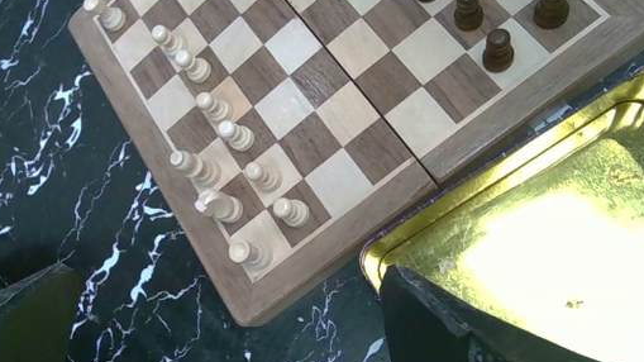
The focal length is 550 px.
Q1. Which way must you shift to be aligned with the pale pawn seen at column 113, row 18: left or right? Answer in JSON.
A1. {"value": "left"}

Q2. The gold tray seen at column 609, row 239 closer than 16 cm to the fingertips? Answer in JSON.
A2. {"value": false}

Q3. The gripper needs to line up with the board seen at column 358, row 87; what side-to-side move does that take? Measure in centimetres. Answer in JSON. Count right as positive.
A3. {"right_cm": 7.3}

